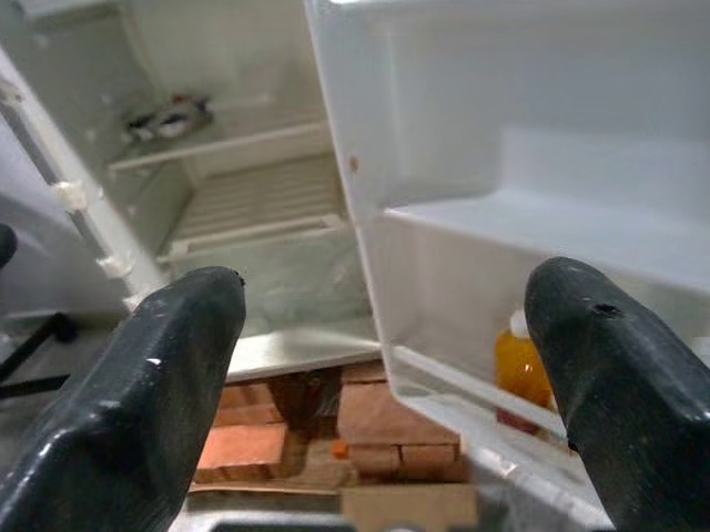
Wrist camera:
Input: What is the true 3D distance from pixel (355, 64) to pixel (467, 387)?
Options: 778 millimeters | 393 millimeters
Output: 393 millimeters
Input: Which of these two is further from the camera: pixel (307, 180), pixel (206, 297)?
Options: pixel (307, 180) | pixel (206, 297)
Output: pixel (307, 180)
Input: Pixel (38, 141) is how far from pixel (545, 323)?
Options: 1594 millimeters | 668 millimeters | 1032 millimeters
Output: 668 millimeters
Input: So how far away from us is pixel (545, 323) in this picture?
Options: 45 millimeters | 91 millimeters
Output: 91 millimeters
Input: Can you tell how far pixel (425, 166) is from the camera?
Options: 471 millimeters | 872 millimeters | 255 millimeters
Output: 471 millimeters
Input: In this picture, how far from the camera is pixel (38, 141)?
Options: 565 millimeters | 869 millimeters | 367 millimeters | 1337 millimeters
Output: 565 millimeters
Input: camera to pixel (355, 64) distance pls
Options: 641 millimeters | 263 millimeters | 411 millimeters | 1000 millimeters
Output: 411 millimeters
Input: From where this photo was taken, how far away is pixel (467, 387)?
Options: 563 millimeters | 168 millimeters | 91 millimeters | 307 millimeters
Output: 563 millimeters
